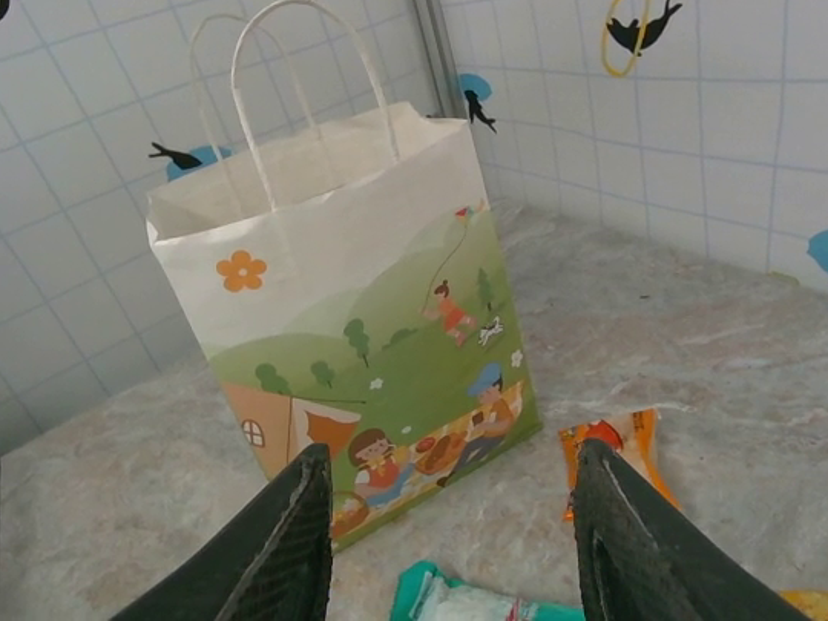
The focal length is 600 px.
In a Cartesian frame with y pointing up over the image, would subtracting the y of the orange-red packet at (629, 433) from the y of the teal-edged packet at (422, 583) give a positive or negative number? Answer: negative
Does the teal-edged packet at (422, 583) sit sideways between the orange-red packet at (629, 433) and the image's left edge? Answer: yes
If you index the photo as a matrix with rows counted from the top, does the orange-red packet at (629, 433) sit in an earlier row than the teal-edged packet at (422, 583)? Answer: yes
